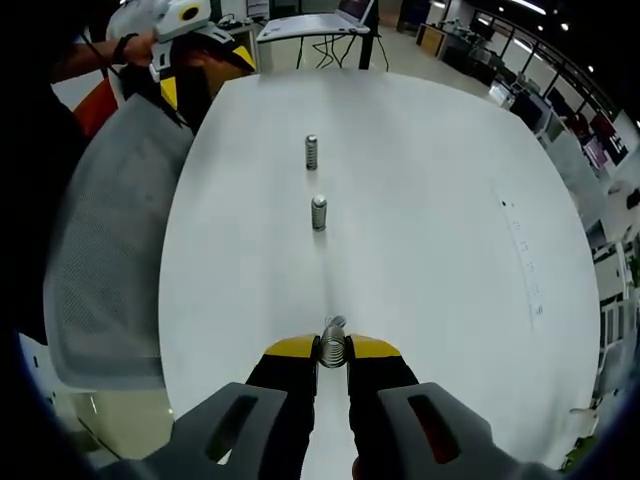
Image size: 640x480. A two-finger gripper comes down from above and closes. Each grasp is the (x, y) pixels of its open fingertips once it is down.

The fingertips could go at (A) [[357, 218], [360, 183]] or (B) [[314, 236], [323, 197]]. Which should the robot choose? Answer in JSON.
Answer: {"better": "B", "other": "misses"}

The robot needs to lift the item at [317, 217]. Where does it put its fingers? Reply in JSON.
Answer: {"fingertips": [[294, 218], [342, 213]]}

